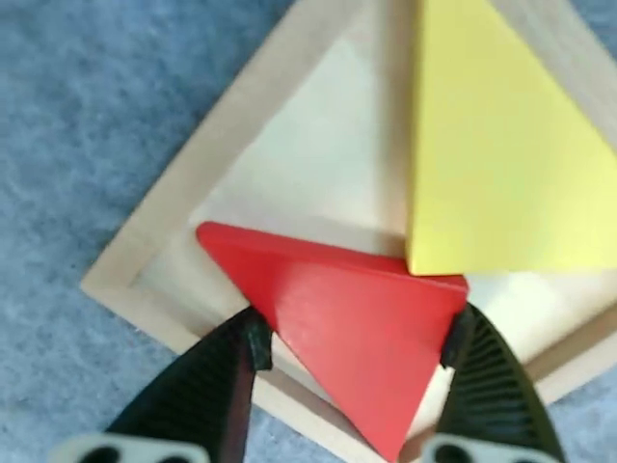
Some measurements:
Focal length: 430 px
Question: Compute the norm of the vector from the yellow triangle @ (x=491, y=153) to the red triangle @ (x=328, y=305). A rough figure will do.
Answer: 51 mm

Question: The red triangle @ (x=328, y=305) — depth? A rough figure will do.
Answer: 108 mm

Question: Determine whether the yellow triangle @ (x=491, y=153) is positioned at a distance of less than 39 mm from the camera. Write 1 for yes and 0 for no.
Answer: 0

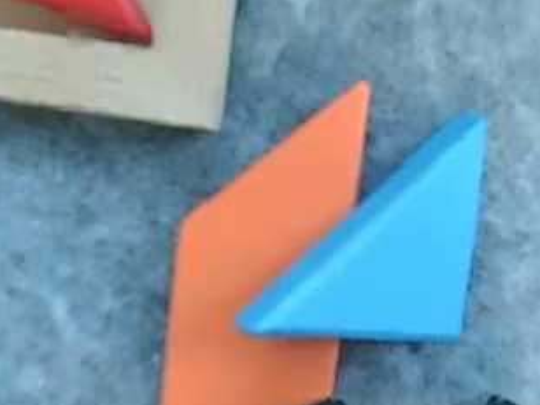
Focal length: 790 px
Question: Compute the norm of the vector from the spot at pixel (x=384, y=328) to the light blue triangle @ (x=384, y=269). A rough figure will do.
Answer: 8 mm

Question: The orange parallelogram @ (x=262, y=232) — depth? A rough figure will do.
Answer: 117 mm

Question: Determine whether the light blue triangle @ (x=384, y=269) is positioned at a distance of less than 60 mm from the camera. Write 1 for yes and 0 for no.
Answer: 0

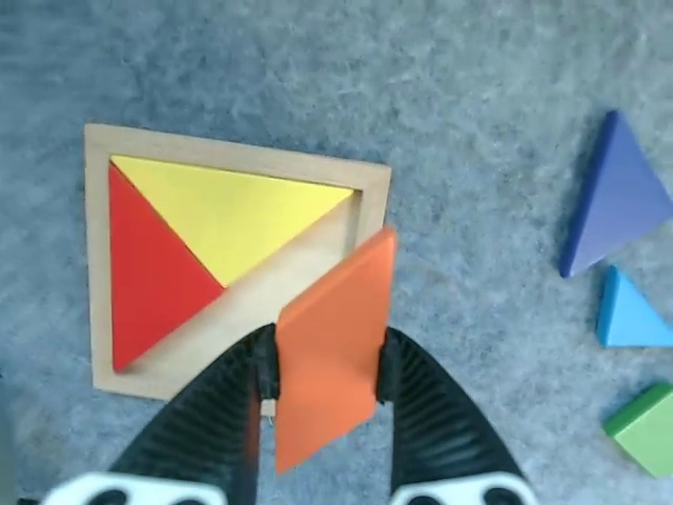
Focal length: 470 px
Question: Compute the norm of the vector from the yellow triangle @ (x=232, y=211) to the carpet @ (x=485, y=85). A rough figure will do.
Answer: 109 mm

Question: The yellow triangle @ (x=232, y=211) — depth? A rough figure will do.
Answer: 190 mm

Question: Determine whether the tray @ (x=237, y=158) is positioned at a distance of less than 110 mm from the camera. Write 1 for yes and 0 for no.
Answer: 0

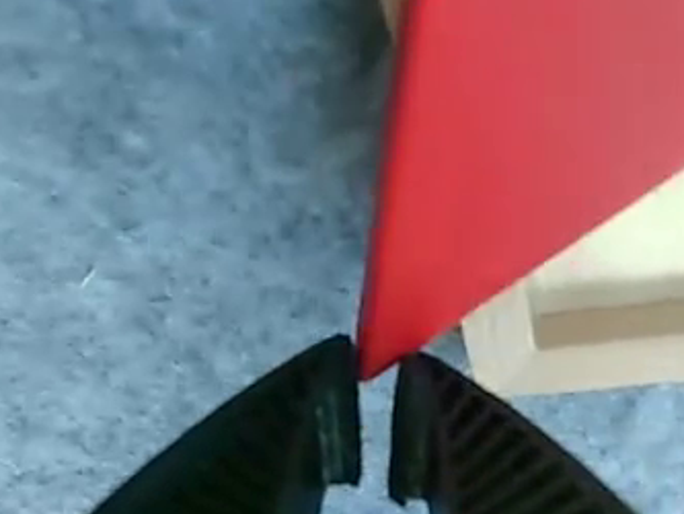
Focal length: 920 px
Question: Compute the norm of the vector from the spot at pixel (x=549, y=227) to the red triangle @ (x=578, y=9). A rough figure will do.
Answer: 29 mm

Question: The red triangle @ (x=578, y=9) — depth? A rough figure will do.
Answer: 105 mm

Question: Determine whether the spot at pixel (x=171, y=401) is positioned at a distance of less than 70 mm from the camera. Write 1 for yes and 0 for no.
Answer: 0

